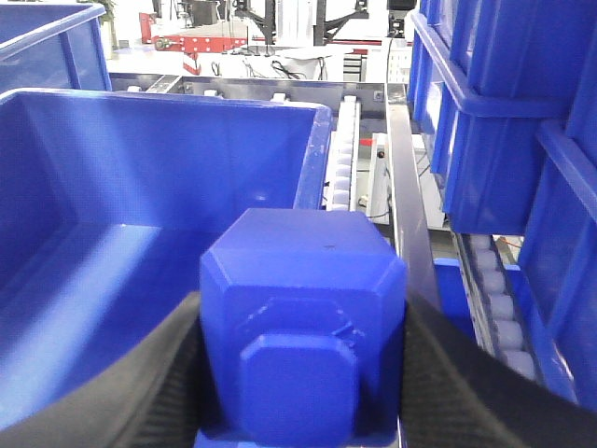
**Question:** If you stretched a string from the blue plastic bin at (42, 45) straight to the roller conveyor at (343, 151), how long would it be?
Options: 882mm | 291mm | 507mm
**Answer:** 507mm

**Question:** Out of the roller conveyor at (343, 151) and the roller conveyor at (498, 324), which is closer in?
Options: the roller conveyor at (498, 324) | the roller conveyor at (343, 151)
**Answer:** the roller conveyor at (498, 324)

